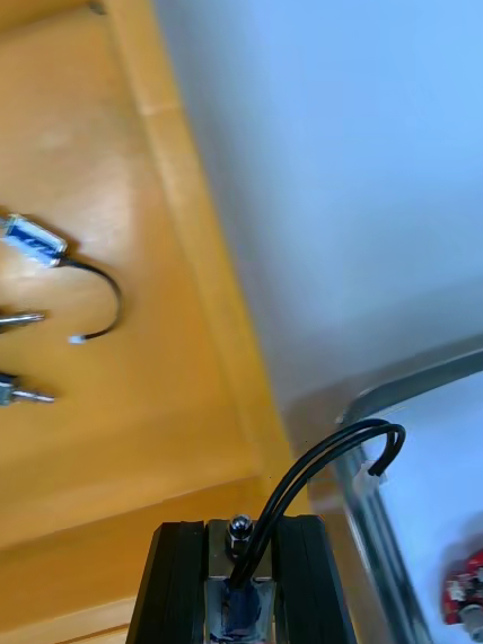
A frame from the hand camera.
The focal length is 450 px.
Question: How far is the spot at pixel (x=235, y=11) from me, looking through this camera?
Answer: 8.7 inches

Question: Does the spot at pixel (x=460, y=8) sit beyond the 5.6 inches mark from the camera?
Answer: yes

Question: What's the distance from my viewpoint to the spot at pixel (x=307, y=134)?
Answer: 9.2 inches

